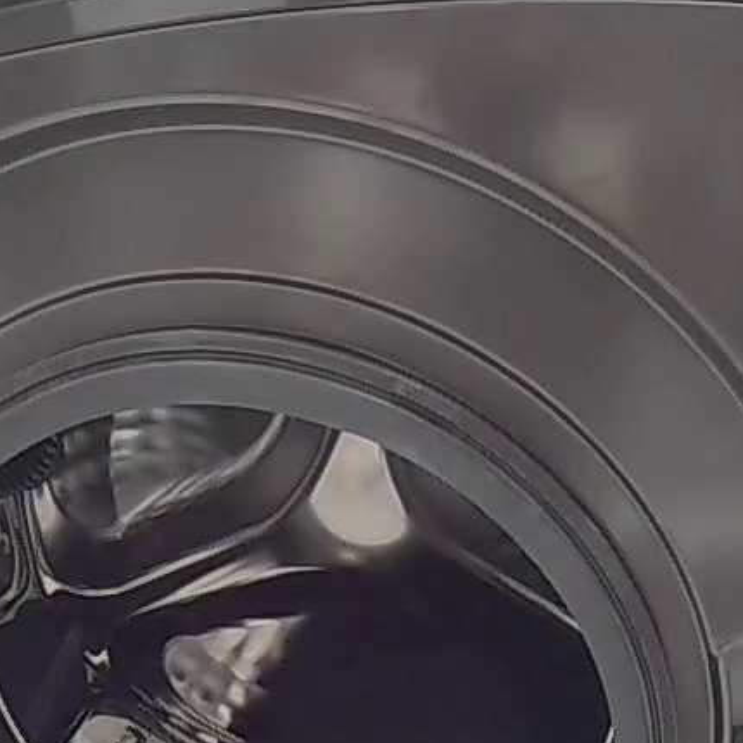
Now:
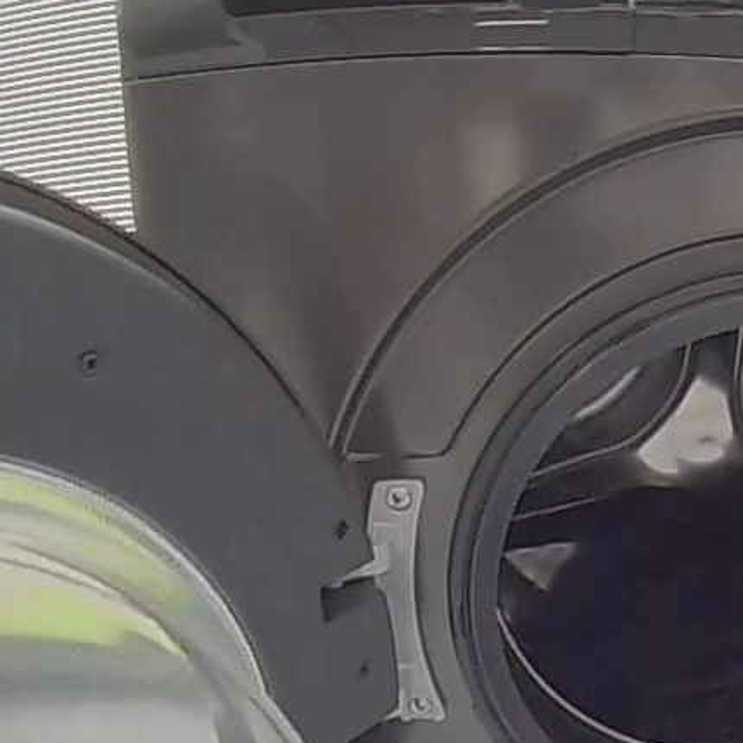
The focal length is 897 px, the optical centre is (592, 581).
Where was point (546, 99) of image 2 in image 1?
out of view
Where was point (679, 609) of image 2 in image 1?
[322, 717]
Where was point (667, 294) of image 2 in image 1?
out of view
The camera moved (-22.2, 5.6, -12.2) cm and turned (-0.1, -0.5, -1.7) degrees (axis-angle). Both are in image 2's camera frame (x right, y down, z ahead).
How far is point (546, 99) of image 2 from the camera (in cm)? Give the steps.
Same point in image 1: out of view, so can't triangulate
Estimated depth ≈ 33.4 cm
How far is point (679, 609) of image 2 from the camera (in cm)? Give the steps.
Same point in image 1: (322, 717)
Lens distortion: small
With the camera's turn undone = (322, 717) rotated by (0.1, 0.5, 1.7) degrees = (327, 707)
Parallax in x = 327 - 679 = -352 px
Pixels from centre = 327 - 592 = -265 px
Depth = (focal length * move right - pixels from centre * move ahead) / parallax = (897 * (-22.2) - (-265) * (-12.2)) / (-352) = (-19913.4 - 3233) / (-352) = -23146.4 / (-352) = 65.8 cm
